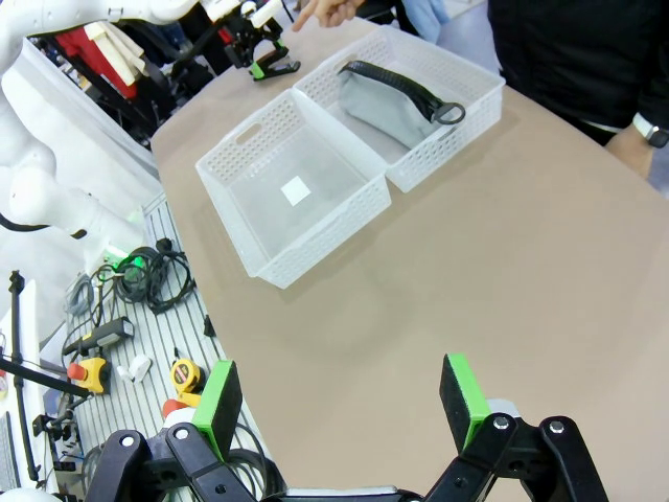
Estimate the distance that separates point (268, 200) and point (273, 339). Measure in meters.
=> Straight-line distance, point (268, 200) to point (273, 339): 0.235 m.
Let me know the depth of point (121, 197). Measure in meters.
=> The distance from the camera to point (121, 197) is 1.895 m.
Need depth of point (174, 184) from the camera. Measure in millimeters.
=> From the lens, point (174, 184) is about 753 mm away.
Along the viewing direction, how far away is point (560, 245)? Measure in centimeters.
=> The range from the camera to point (560, 245) is 39.5 cm.
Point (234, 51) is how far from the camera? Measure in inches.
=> The camera is separated from point (234, 51) by 27.0 in.
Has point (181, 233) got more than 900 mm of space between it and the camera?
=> nope
